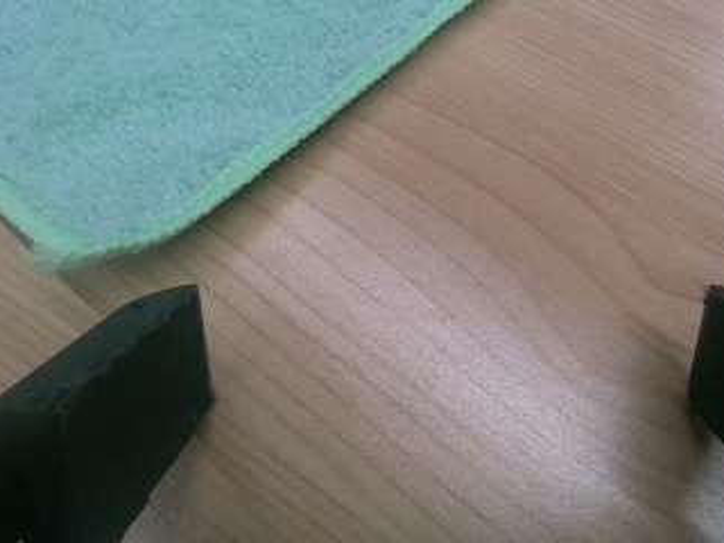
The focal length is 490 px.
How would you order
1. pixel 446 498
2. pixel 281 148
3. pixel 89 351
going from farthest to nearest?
pixel 281 148 > pixel 446 498 > pixel 89 351

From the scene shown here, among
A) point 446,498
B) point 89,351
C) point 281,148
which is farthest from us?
point 281,148

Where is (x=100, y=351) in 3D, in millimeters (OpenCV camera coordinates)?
(-33, 10, 65)

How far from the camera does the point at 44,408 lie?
5.5 centimetres

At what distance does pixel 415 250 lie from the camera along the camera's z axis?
0.110 meters

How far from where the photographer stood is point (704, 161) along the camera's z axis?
0.115m

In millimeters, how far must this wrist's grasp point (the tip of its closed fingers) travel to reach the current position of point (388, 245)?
18

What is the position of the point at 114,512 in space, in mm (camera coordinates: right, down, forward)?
(-31, 30, 64)

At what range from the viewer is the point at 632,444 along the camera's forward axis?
3.54 inches

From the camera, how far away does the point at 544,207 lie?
0.370ft

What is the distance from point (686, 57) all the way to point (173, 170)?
14.1 cm

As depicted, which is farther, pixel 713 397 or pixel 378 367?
pixel 378 367

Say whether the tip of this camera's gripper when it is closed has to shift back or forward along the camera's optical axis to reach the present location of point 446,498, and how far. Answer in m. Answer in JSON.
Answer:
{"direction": "back", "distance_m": 0.022}

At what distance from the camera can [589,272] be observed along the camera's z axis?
10.5cm

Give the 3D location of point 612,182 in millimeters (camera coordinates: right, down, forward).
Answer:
(61, -22, 114)

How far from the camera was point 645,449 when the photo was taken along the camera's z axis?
0.293 ft

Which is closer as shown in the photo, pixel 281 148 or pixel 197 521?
pixel 197 521

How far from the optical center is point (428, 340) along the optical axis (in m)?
0.102

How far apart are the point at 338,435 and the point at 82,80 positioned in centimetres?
11.7

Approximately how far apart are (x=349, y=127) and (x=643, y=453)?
0.098 metres

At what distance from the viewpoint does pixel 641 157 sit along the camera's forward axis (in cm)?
11.7

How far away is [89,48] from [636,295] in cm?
15.7

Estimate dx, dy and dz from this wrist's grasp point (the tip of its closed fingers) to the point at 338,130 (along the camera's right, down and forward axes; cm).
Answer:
(-2.4, -4.2, 1.5)

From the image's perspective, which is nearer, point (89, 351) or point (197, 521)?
point (89, 351)

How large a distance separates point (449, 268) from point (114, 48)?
11.4 centimetres

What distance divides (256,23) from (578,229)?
107mm

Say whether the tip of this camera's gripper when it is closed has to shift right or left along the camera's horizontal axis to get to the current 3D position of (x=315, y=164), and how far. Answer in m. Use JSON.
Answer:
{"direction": "left", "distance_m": 0.030}
